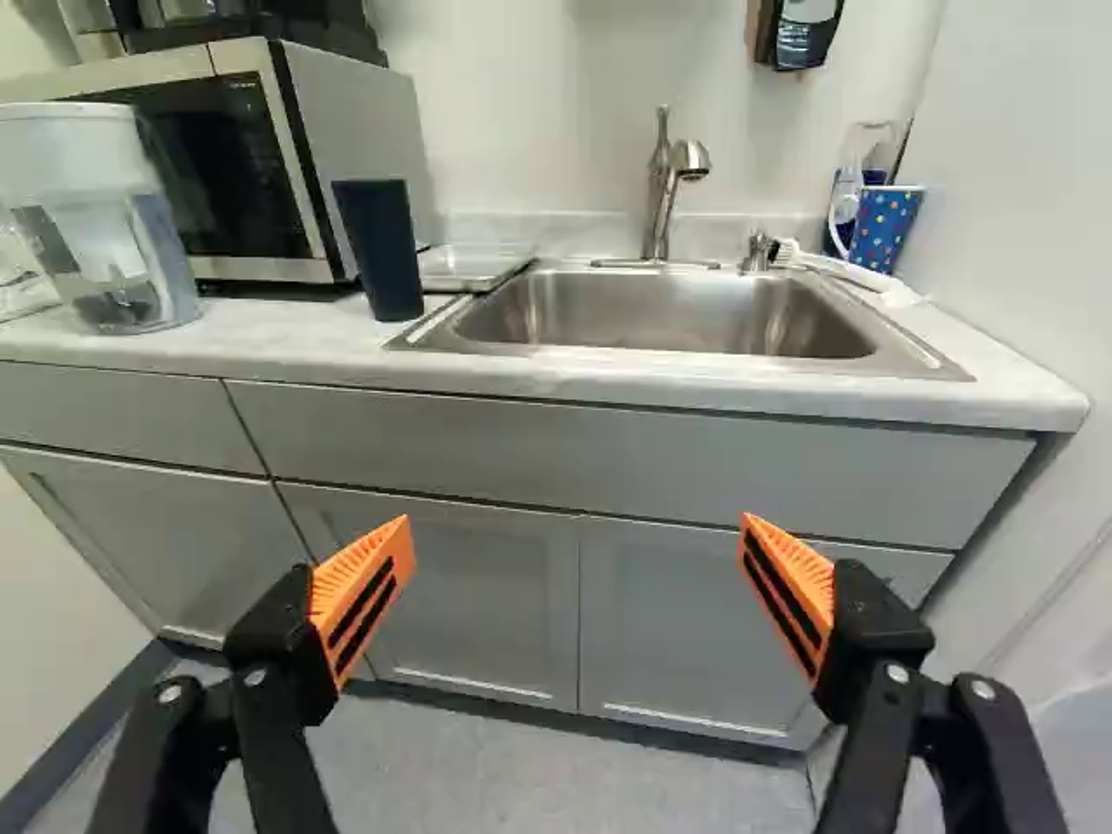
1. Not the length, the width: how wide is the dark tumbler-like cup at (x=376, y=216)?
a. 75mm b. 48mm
a. 75mm
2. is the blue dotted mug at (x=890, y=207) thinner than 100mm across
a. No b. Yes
b. Yes
